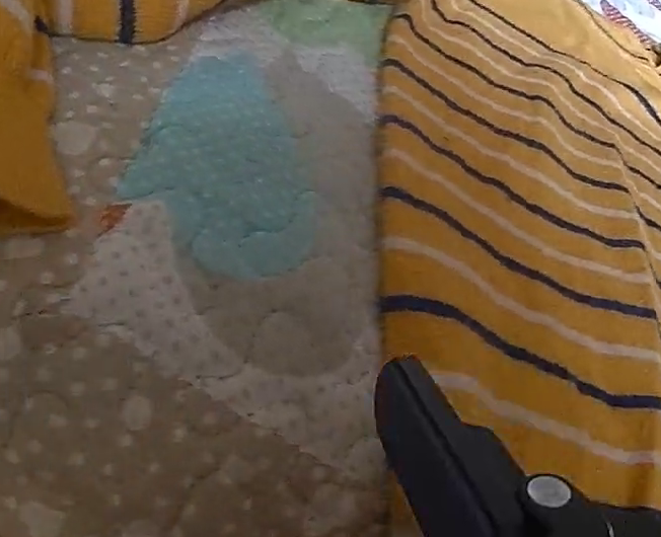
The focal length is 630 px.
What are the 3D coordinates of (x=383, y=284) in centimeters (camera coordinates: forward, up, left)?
(18.1, -0.5, -1.6)

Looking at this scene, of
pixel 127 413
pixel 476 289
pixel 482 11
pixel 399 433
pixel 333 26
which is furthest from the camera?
pixel 482 11

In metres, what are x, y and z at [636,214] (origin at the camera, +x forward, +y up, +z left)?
(0.275, 0.021, -0.149)

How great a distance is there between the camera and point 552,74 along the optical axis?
32.9cm

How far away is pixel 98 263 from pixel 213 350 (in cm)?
3.6

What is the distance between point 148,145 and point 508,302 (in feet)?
0.414

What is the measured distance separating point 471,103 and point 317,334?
6.17 inches

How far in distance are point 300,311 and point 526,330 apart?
0.080 metres

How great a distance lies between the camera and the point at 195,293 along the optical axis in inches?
6.12

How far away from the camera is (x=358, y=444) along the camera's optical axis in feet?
0.527

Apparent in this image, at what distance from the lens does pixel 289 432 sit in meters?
0.154

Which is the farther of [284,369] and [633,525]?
[284,369]

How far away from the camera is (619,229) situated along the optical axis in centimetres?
26.5

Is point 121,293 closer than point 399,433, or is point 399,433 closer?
point 399,433

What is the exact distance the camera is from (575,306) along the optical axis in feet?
0.729

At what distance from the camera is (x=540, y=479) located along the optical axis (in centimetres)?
8.4

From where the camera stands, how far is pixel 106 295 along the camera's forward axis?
0.143 meters

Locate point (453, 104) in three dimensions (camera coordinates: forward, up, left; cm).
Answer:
(26.5, 7.0, -5.6)

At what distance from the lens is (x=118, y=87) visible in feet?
0.600

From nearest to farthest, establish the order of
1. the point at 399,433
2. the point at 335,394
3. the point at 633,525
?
the point at 633,525 → the point at 399,433 → the point at 335,394

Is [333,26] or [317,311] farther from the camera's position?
[333,26]

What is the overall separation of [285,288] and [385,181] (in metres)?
0.059
